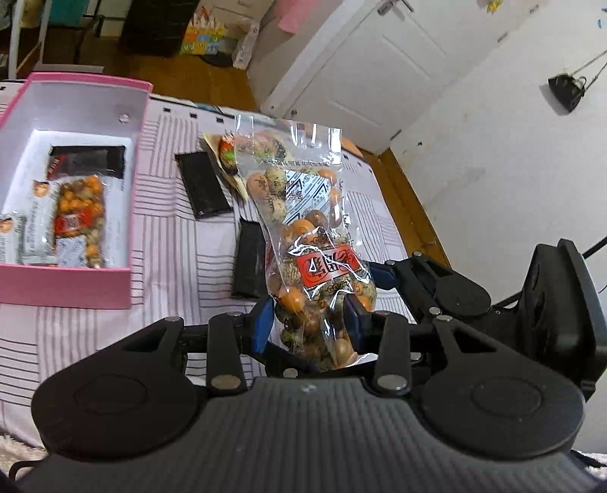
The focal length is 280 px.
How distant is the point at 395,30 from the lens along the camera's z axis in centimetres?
109.1

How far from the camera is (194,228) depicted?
35.9cm

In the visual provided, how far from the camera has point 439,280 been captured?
16.6 centimetres

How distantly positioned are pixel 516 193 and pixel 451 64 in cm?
85.0

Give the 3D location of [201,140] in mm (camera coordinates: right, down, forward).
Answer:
(-183, -164, 452)

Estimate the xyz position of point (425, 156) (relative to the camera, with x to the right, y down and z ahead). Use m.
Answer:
(0.779, -0.507, 1.697)

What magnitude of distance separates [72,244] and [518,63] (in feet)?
6.681

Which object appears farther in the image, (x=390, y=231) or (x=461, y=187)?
(x=461, y=187)

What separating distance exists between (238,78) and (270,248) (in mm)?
1673

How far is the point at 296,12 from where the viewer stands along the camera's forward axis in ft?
3.526

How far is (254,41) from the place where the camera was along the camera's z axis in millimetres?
1414

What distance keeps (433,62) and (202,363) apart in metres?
1.743

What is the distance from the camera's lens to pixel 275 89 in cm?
129.7

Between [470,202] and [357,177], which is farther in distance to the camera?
[470,202]

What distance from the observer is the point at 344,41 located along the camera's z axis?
3.664 ft

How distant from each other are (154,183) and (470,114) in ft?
5.737

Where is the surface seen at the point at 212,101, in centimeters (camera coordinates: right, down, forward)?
(-46.3, -65.7, 123.7)

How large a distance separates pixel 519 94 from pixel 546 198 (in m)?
0.625

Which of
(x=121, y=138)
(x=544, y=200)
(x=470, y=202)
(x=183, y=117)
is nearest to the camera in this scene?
(x=121, y=138)

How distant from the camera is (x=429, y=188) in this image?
1.678m

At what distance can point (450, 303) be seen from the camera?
0.483ft

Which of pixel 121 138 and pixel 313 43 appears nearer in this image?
pixel 121 138

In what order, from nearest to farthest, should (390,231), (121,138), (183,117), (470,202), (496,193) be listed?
(121,138) → (183,117) → (390,231) → (496,193) → (470,202)
